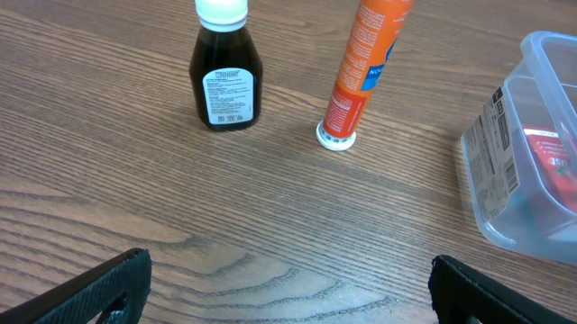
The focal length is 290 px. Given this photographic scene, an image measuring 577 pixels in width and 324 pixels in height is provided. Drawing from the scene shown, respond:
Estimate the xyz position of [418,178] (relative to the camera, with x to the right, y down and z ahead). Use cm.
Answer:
(10.7, 1.3, 24.2)

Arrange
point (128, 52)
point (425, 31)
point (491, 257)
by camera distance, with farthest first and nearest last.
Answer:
1. point (425, 31)
2. point (128, 52)
3. point (491, 257)

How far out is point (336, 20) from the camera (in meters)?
0.36

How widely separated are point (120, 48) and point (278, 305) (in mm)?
283

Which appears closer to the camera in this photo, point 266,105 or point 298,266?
point 298,266

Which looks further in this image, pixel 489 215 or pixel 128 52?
pixel 128 52

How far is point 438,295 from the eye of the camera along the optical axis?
91 millimetres

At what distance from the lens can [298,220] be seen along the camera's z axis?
21.0cm

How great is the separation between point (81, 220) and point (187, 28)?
0.745 ft

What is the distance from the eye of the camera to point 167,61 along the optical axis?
287 millimetres

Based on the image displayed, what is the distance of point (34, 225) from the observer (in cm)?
18.7

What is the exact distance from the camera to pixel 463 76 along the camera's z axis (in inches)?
12.91

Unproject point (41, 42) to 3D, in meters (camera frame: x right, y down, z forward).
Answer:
(-0.242, -0.117, 0.283)

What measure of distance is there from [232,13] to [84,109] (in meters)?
0.16

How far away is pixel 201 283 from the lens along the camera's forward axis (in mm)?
180

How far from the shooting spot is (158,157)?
22.6cm

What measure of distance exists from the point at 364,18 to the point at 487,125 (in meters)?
0.14

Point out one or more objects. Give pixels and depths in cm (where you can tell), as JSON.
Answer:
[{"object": "white cap", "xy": [222, 12]}, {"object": "orange tube", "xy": [361, 62], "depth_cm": 18.0}]
